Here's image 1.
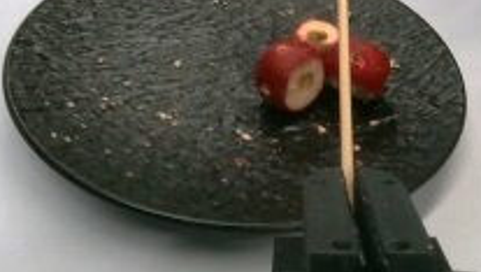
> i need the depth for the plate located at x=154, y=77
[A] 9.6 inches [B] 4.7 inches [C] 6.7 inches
[A] 9.6 inches
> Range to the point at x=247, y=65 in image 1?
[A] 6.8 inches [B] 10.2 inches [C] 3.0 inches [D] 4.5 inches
[B] 10.2 inches
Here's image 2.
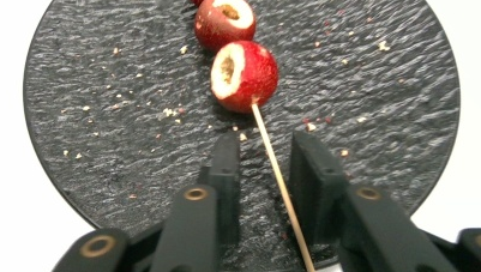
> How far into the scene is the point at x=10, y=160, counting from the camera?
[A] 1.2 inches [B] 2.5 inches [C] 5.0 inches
[C] 5.0 inches
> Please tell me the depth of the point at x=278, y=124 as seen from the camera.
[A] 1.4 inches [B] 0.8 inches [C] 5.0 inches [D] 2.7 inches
[C] 5.0 inches
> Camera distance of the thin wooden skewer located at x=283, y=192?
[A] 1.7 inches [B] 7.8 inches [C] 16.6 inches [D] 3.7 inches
[D] 3.7 inches
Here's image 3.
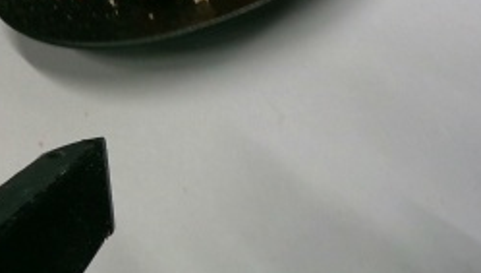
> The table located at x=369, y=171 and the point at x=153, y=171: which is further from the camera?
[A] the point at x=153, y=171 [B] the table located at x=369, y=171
[A] the point at x=153, y=171
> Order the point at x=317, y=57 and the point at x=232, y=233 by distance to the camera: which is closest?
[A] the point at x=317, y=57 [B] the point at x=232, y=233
[B] the point at x=232, y=233
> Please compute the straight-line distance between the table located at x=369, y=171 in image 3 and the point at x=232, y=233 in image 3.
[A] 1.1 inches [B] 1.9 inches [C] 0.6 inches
[B] 1.9 inches
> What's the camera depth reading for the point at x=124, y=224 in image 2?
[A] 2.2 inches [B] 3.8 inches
[B] 3.8 inches
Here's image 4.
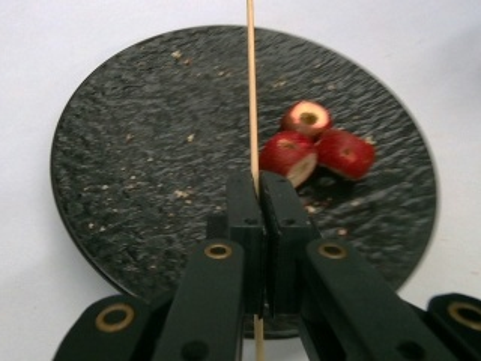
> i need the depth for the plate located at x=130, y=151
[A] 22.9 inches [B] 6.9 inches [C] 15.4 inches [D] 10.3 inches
[B] 6.9 inches
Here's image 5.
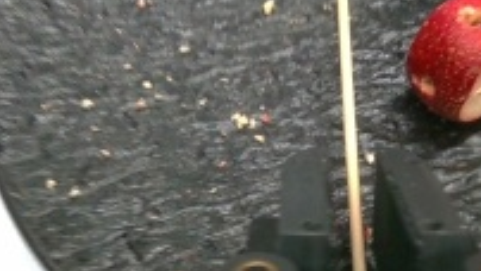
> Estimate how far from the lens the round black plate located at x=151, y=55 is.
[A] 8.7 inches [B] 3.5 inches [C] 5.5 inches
[C] 5.5 inches
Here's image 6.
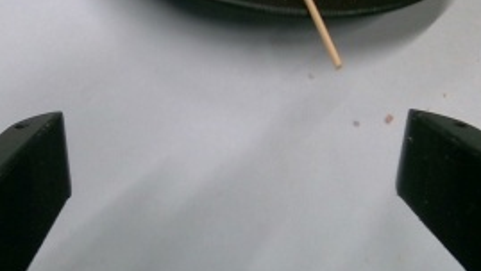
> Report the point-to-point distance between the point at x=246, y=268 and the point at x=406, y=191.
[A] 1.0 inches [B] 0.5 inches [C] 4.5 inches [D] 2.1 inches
[D] 2.1 inches
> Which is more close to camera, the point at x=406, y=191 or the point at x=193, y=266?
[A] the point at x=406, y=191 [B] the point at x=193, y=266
[A] the point at x=406, y=191
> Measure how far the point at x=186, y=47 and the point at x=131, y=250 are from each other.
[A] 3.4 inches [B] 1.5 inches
[A] 3.4 inches
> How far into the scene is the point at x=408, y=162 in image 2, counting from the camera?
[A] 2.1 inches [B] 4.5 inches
[B] 4.5 inches
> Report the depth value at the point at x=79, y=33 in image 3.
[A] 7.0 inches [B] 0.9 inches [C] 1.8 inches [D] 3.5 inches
[A] 7.0 inches
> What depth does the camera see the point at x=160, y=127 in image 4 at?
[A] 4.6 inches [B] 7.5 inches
[B] 7.5 inches
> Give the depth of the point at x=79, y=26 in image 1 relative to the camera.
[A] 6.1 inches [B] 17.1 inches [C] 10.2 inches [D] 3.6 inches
[C] 10.2 inches
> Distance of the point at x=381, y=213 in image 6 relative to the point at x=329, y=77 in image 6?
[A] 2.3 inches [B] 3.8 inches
[A] 2.3 inches
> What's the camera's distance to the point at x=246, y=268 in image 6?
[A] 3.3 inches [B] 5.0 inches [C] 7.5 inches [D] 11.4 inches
[B] 5.0 inches
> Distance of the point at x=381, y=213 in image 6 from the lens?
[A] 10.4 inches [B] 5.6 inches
[B] 5.6 inches
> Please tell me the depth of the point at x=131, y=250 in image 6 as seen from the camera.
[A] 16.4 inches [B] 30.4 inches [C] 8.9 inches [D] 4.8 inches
[D] 4.8 inches
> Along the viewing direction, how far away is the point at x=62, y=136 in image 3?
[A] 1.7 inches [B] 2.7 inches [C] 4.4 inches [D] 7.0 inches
[D] 7.0 inches
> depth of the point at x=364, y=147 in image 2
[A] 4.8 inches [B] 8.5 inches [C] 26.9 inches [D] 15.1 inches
[A] 4.8 inches
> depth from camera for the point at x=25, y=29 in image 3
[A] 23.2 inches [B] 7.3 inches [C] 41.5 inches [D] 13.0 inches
[B] 7.3 inches
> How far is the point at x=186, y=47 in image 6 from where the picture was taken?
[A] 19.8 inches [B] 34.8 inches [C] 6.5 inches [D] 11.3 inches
[C] 6.5 inches
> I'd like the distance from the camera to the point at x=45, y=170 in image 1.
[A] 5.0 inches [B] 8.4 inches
[B] 8.4 inches
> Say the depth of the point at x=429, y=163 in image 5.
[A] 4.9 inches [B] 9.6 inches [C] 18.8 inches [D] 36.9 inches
[A] 4.9 inches
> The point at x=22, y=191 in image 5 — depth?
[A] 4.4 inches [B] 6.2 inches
[A] 4.4 inches
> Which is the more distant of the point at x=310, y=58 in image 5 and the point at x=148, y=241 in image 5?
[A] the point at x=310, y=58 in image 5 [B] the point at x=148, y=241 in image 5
[A] the point at x=310, y=58 in image 5
